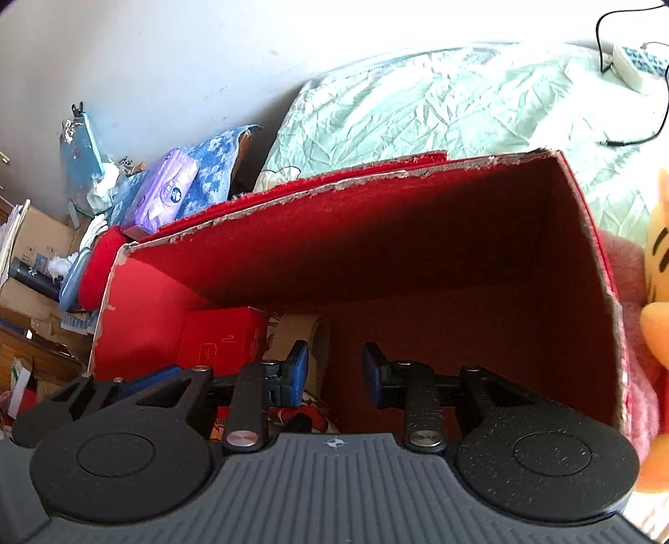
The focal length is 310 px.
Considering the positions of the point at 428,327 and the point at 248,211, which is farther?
the point at 428,327

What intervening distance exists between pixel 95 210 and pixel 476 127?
97.2 cm

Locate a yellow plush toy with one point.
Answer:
[659, 293]

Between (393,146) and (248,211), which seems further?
(393,146)

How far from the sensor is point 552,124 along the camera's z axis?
10.10 inches

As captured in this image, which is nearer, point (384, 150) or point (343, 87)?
point (384, 150)

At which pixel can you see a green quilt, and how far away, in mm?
(460,105), 320 mm

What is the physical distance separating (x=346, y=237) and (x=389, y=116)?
253 mm

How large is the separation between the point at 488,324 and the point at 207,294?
0.857 feet

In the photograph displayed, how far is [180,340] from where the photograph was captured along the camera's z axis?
28.2 cm

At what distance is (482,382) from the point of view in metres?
0.079

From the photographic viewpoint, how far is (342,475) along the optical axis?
0.155ft

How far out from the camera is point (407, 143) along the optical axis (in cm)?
32.3

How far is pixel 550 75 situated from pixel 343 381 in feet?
1.451

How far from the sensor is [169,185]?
1.560 feet

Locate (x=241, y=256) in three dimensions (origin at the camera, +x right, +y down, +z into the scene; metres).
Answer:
(-0.069, -0.011, 0.221)

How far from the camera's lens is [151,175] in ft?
1.529

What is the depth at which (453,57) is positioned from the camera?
0.357 meters

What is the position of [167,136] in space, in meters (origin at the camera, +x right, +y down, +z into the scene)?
(-0.429, -0.344, 0.658)
